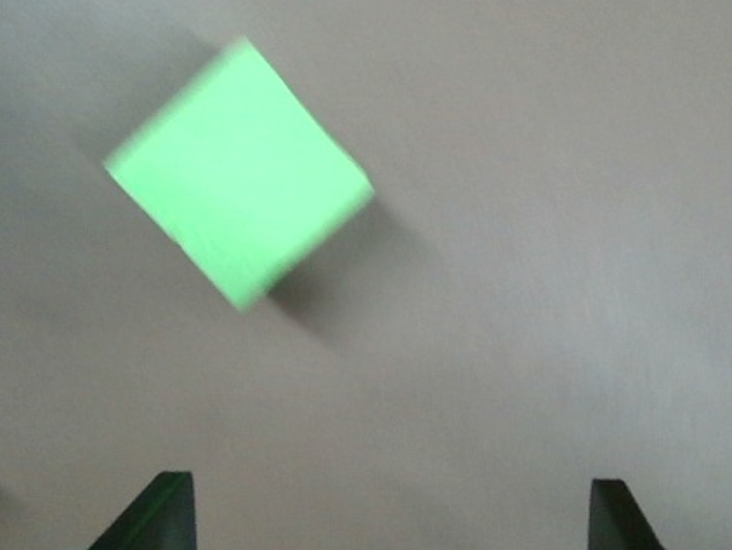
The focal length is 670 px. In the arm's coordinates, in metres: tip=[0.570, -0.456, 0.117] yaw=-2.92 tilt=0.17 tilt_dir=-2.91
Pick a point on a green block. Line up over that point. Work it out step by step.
Green block: pixel (231, 169)
Where the gripper would land: (362, 382)
Error right in the picture ≈ -0.042 m
Error up in the picture ≈ 0.087 m
Picture right, in the arm's axes = (cos(yaw), sin(yaw)) = (cos(-2.92), sin(-2.92)) = (-0.976, -0.220)
Picture up, in the arm's axes = (-sin(yaw), cos(yaw)) = (0.220, -0.976)
Move = error right * picture right + error up * picture up = -0.042 * (-0.976, -0.220) + 0.087 * (0.220, -0.976) = (0.060, -0.076) m
New position = tip + move = (0.570, -0.456) + (0.060, -0.076) = (0.630, -0.532) m
Length of the move = sqrt(0.060^2 + (-0.076)^2) = 0.097 m
Lined up already (within 0.02 m)? 0.097 >= 0.02, so no
